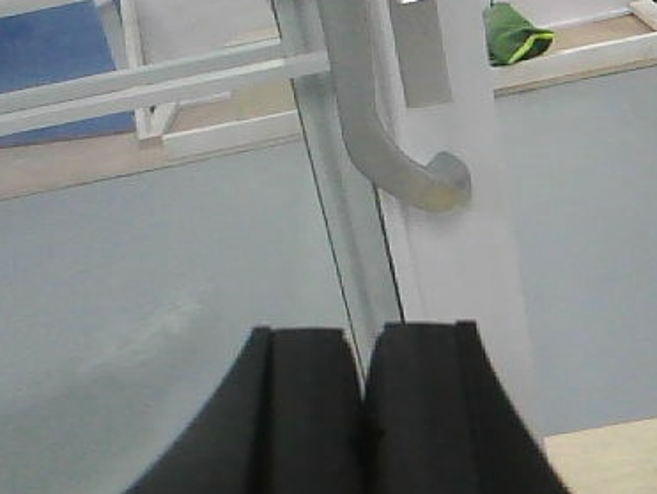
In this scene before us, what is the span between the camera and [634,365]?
1.47 metres

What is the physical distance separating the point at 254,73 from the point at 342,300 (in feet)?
0.59

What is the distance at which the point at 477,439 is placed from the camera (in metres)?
0.09

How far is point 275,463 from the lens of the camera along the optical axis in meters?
0.09

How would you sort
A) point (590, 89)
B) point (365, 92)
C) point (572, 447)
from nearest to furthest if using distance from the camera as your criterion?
point (365, 92)
point (572, 447)
point (590, 89)

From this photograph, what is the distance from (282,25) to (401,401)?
1.408ft

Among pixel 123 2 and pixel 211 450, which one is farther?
pixel 123 2

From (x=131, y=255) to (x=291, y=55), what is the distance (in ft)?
0.63

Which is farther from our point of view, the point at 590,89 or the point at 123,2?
the point at 590,89

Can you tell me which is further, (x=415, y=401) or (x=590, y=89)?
(x=590, y=89)

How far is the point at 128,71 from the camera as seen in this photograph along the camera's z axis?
0.51 metres

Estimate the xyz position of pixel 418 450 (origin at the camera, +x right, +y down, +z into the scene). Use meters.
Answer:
(0.009, 0.020, 0.088)

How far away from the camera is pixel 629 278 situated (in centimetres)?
167.8

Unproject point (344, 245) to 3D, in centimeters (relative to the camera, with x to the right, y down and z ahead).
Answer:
(1.1, -0.1, 57.5)

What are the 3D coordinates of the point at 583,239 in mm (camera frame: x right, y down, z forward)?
(536, -14, 1838)

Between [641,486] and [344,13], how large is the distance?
964 mm

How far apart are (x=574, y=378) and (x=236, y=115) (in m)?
1.10

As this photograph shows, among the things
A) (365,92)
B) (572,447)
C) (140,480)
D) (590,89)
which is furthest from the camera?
(590,89)

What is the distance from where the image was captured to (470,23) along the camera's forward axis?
1.627ft

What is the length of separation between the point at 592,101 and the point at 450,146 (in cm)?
203.5

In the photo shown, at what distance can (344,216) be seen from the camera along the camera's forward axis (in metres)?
0.56

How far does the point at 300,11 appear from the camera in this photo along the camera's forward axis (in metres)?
0.49

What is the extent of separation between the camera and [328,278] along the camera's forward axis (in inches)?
23.88
